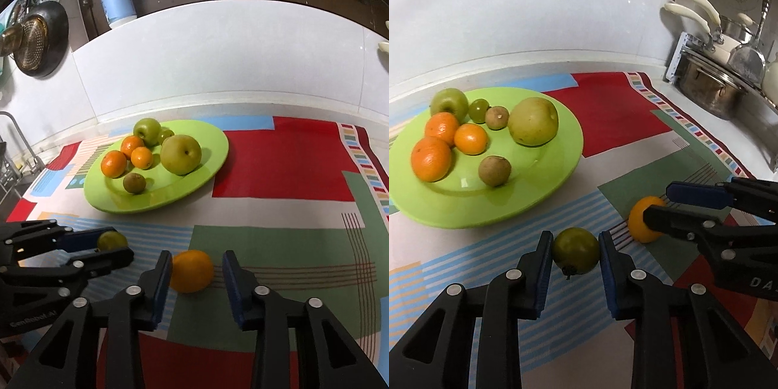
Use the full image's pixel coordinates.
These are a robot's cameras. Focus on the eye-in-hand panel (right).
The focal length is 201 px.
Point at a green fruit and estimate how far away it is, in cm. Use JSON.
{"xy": [576, 251], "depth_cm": 10.3}
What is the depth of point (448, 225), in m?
0.12
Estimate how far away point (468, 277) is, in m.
0.12
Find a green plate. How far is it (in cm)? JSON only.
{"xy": [486, 206], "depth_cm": 13.9}
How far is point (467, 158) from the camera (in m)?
0.18
